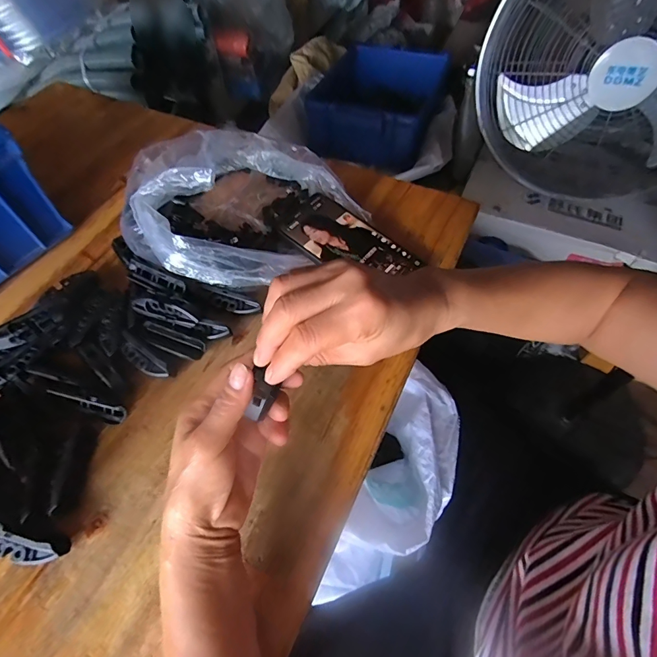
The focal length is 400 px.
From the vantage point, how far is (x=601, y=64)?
64.6 cm

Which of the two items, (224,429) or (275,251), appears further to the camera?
(275,251)

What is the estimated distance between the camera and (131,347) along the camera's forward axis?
0.375 m

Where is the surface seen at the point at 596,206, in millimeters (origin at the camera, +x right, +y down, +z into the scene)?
(556, -254, 822)

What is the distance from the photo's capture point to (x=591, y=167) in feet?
3.039

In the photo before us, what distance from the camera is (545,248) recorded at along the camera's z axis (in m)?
0.822

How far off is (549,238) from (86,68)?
1022mm

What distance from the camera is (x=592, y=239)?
76.8cm

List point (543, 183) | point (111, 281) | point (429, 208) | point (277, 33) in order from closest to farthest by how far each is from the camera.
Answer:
point (111, 281) → point (429, 208) → point (543, 183) → point (277, 33)

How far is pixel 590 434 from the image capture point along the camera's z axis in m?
1.005

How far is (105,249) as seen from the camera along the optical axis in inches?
18.59

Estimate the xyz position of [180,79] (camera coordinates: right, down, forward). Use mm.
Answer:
(-360, -605, 963)

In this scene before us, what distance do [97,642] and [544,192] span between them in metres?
0.988

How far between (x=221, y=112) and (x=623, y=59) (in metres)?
0.940

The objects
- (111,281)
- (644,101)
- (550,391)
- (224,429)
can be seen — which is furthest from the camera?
(550,391)

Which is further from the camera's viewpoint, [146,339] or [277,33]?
[277,33]

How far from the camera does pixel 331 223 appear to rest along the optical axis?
1.470 feet

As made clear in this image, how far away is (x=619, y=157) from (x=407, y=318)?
1.011 meters

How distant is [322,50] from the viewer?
110.7cm

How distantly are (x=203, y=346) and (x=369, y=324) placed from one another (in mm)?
213

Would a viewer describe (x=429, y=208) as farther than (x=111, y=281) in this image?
Yes

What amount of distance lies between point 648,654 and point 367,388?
0.763 ft

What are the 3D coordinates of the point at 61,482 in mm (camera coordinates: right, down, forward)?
(-209, 121, 310)
